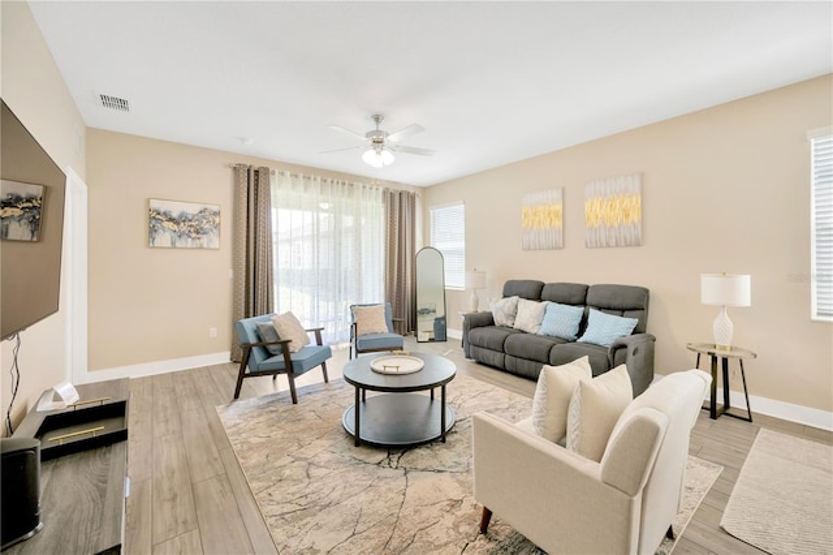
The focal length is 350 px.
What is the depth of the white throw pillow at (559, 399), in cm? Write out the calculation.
Endpoints: (584, 356), (546, 439)
True span ≈ 41.1 cm
Apparent span = sqrt((584 - 546)^2 + (439 - 356)^2) = 91 px
Depth = focal length * true span / apparent span = 350 * 41.1 / 91 = 158.1 cm
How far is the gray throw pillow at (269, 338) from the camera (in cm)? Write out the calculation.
Endpoints: (261, 321), (277, 355)
True span ≈ 37.3 cm
Apparent span = sqrt((277 - 261)^2 + (355 - 321)^2) = 38 px
Depth = focal length * true span / apparent span = 350 * 37.3 / 38 = 343.6 cm
